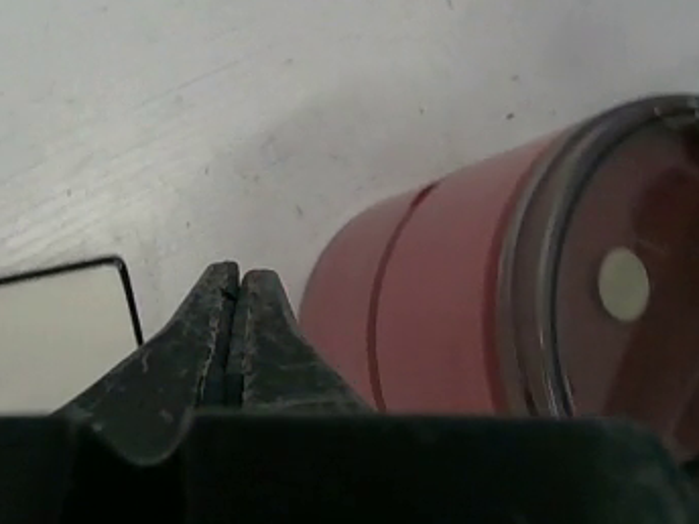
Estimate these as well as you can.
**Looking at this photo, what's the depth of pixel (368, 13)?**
Approx. 14.8 inches

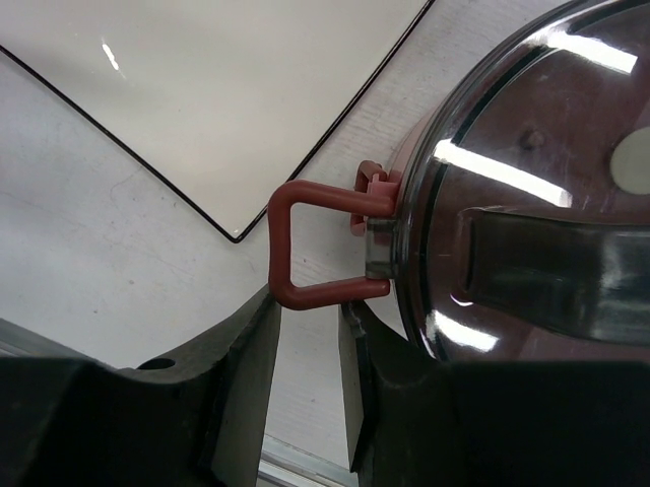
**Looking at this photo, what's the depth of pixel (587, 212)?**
Approx. 4.7 inches

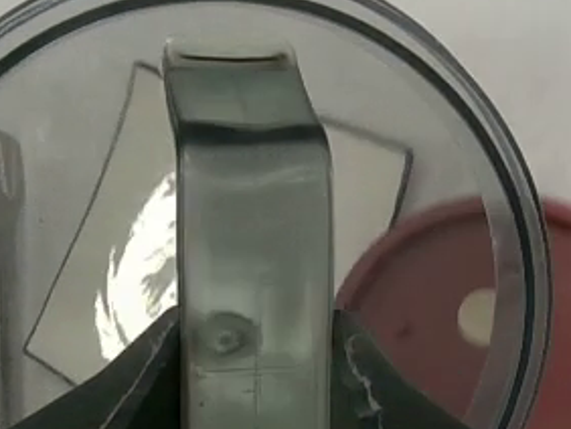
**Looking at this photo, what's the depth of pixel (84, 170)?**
Approx. 6.2 inches

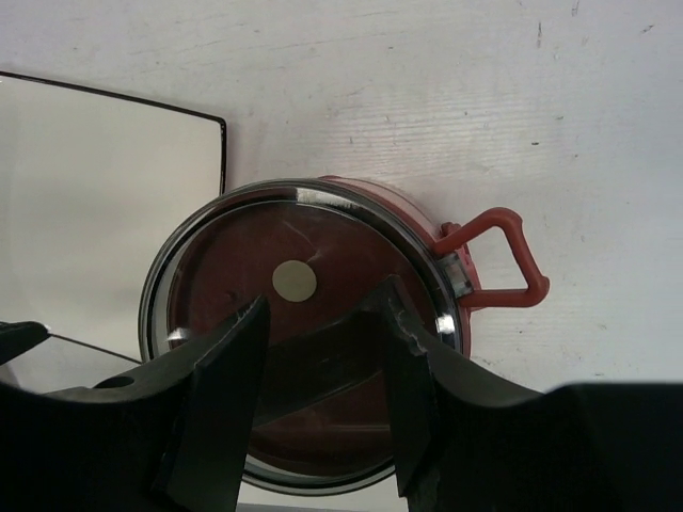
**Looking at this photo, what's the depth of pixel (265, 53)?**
Approx. 12.0 inches

